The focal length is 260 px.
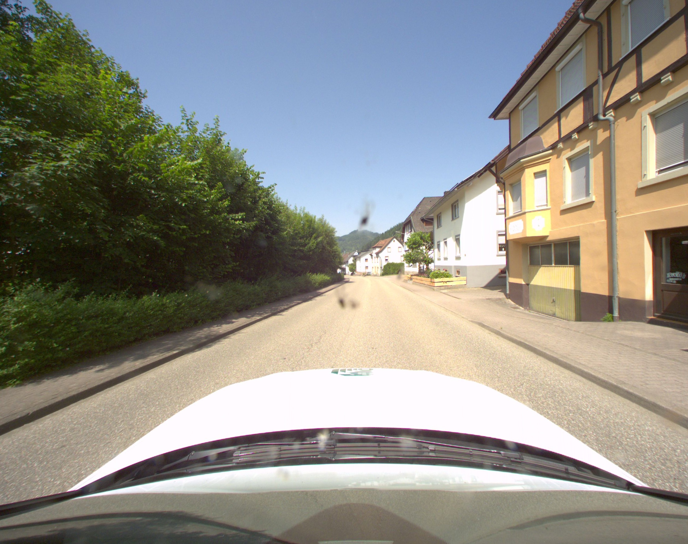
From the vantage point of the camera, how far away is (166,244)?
897 cm

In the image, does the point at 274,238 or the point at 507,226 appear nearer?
the point at 507,226

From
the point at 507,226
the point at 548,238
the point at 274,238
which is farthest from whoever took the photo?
the point at 274,238

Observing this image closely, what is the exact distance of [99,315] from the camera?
5.17 m

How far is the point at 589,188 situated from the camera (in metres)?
7.91

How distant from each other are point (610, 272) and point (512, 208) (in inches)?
197

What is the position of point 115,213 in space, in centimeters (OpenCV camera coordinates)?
(-687, -165, 759)

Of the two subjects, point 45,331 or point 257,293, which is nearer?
point 45,331

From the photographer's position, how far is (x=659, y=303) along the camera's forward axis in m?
6.24

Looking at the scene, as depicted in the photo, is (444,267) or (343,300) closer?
(343,300)

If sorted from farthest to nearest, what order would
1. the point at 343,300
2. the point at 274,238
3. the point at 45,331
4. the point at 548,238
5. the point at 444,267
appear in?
the point at 444,267 > the point at 274,238 > the point at 343,300 > the point at 548,238 > the point at 45,331

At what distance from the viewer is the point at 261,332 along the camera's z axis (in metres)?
7.57

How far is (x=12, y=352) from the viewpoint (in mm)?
3888

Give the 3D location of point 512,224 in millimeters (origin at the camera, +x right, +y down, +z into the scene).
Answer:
(7152, -1968, 11215)

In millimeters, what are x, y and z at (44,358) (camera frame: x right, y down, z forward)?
(-5085, 1444, 4299)

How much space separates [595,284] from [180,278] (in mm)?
14659

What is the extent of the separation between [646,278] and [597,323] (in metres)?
1.66

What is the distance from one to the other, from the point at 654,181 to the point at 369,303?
9.86 metres

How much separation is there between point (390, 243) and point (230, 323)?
72.8 metres

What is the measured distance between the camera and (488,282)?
18.5 m

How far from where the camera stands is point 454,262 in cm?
2163

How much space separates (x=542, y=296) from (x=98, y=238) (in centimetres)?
1521

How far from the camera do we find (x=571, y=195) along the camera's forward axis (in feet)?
28.9
